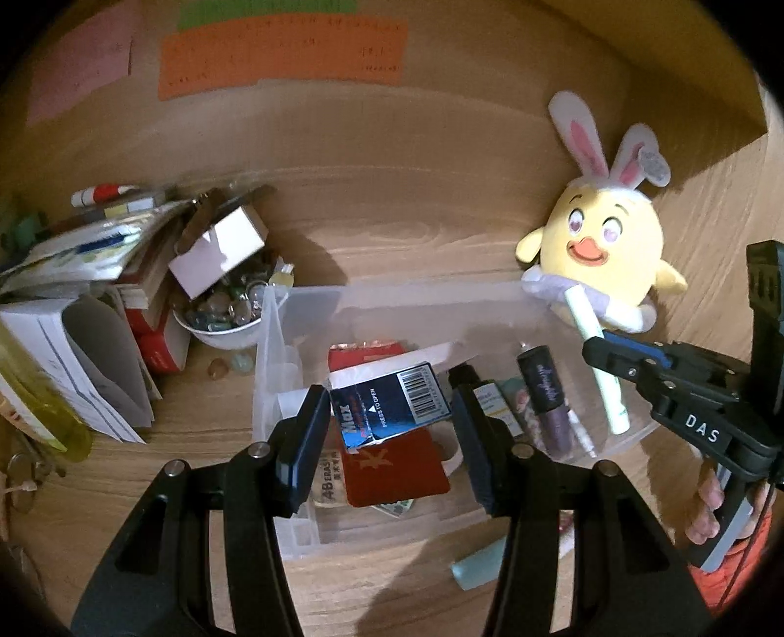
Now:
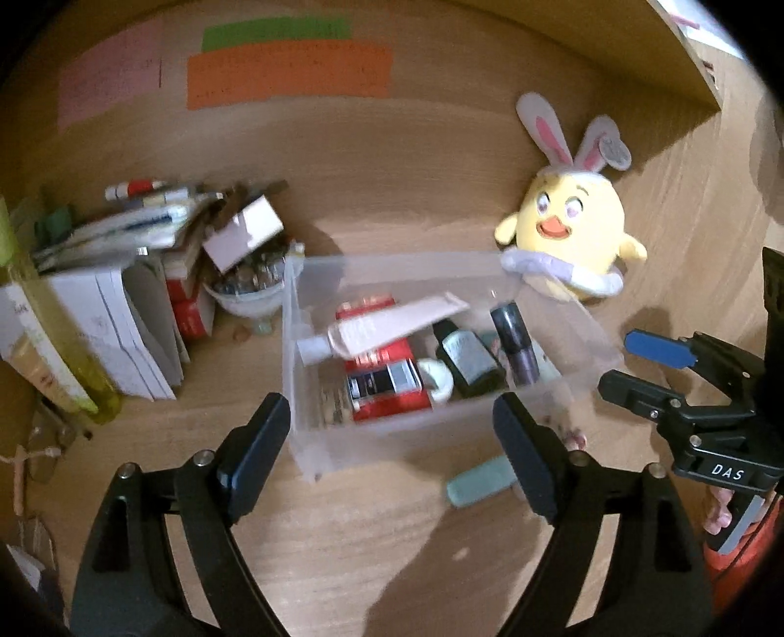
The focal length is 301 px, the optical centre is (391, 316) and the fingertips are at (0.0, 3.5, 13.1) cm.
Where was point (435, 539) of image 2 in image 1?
[437, 621]
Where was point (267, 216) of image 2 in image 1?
[244, 232]
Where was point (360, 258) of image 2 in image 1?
[359, 289]
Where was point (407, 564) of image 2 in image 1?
out of view
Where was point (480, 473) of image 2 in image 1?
[491, 552]
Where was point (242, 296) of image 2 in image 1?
[216, 328]
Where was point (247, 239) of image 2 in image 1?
[221, 260]
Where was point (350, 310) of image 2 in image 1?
[346, 350]
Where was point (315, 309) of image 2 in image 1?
[306, 341]
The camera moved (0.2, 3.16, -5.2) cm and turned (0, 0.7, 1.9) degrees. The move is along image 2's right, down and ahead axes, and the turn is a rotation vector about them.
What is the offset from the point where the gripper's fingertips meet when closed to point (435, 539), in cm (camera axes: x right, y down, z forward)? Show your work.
In image 1: (437, 621)
Lens distortion: too large to triangulate
Estimated depth ~ 15.8 cm
Right of the camera ~ 3.0 cm
Down from the camera ~ 14.9 cm
Offset = (right, down, depth) - fingertips = (3.0, 14.9, 15.8) - (0.0, 3.5, 13.1) = (3.0, 11.4, 2.7) cm
Between the fingers? no
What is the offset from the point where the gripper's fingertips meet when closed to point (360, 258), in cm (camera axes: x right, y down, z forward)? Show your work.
In image 1: (359, 289)
Lens distortion: small
With the camera's turn undone = (359, 289) rotated by (0, -0.7, -1.9) degrees = (354, 290)
Shift in y = 290 - 258 = 32 px
Pixels from centre = 290 - 316 = -26 px
Depth = (focal length * move down - pixels from centre * move ahead) / shift = (301 * 3.16 - (-26) * (-5.2)) / 32 = (951.16 - 135.2) / 32 = 815.96 / 32 = 25.5 cm
Right of the camera = (x - centre x) * depth / focal length = (360 - 391) * 25.5 / 301 = -2.6 cm
Down from the camera = (y - centre y) * depth / focal length = (258 - 316) * 25.5 / 301 = -4.9 cm
Offset = (right, down, depth) - fingertips = (-2.6, -4.9, 25.5) - (0.0, 3.5, 13.1) = (-2.6, -8.4, 12.4) cm
Between the fingers? no
